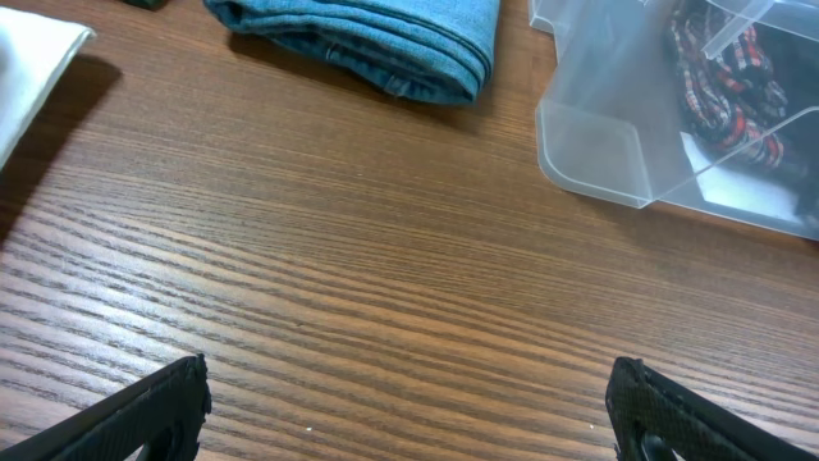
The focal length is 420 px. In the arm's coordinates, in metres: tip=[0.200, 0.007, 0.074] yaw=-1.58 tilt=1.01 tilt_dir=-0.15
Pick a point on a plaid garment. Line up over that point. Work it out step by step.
Plaid garment: pixel (732, 101)
Spot straight below the gripper: (360, 421)
Offset right in the image ≈ 0.152 m
Offset up in the image ≈ 0.130 m
Image right, in the arm's axes = (cos(yaw), sin(yaw)) = (cos(-1.58), sin(-1.58)) = (-0.009, -1.000)
Image up, in the arm's axes = (-sin(yaw), cos(yaw)) = (1.000, -0.009)
Move = offset right × image right + offset up × image up = 0.152 × (-0.009, -1.000) + 0.130 × (1.000, -0.009) = (0.129, -0.153) m
Target = tip + move = (0.200, 0.007) + (0.129, -0.153) = (0.329, -0.146) m
Distance to move = √(0.129² + (-0.153)²) = 0.200 m
Already lined up (within 0.02 m)? 0.200 ≥ 0.02, so no
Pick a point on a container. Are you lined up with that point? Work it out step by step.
Container: pixel (678, 108)
Spot straight below the gripper: (360, 421)
Offset right in the image ≈ 0.135 m
Offset up in the image ≈ 0.134 m
Image right, in the arm's axes = (cos(yaw), sin(yaw)) = (cos(-1.58), sin(-1.58)) = (-0.009, -1.000)
Image up, in the arm's axes = (-sin(yaw), cos(yaw)) = (1.000, -0.009)
Move = offset right × image right + offset up × image up = 0.135 × (-0.009, -1.000) + 0.134 × (1.000, -0.009) = (0.133, -0.136) m
Target = tip + move = (0.200, 0.007) + (0.133, -0.136) = (0.333, -0.129) m
Distance to move = √(0.133² + (-0.136)²) = 0.190 m
Lined up (within 0.02 m)? 0.190 ≥ 0.02, so no
